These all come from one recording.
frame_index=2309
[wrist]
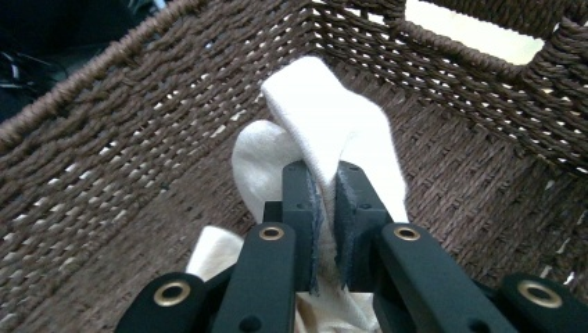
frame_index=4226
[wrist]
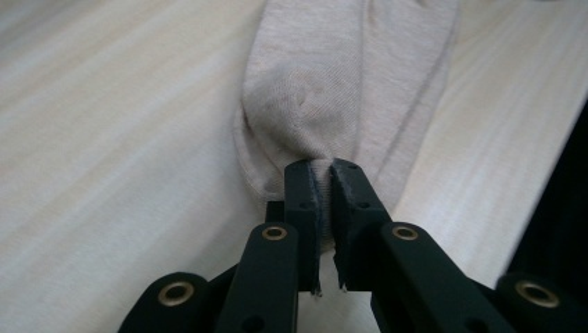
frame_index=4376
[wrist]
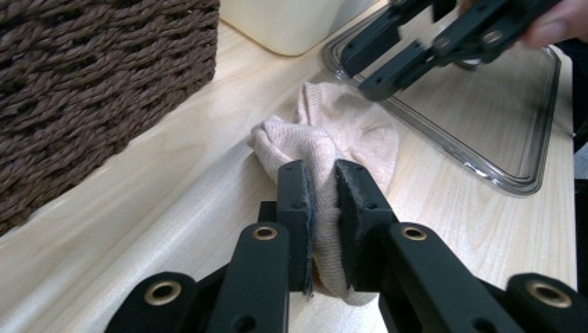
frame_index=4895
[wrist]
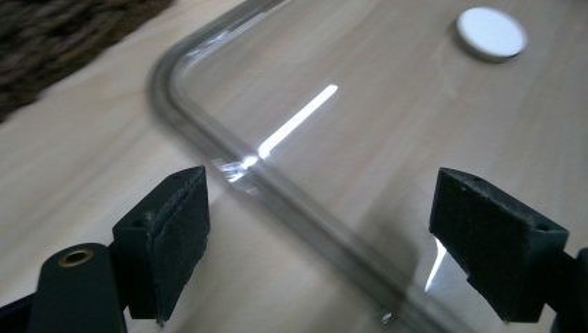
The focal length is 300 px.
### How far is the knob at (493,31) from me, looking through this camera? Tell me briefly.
Roughly 155 mm.

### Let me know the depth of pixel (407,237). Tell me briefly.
109 mm or so.

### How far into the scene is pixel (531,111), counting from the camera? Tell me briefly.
142 mm, roughly.

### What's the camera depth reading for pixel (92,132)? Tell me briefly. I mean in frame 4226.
Close to 120 mm.

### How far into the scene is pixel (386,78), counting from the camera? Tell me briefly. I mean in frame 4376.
164 mm from the camera.

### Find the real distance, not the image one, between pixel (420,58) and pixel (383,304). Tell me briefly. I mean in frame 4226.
approx 118 mm

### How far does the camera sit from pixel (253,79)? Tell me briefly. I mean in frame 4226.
114 mm from the camera.

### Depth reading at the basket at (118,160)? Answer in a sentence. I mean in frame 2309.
It's roughly 204 mm from the lens.

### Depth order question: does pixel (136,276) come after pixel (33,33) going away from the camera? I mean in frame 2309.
No.

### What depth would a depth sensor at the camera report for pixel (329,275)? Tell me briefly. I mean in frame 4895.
101 mm or so.

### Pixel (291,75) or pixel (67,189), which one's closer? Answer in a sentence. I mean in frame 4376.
Pixel (67,189) is in front.

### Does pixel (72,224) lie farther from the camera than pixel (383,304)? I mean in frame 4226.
Yes.

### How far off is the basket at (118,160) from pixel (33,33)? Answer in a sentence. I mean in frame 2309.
I get 1308 mm.

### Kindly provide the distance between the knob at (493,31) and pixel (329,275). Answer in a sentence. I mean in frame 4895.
My estimate is 151 mm.

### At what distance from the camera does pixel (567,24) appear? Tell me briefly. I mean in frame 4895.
Around 174 mm.

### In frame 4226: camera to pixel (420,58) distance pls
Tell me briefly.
Approximately 143 mm.

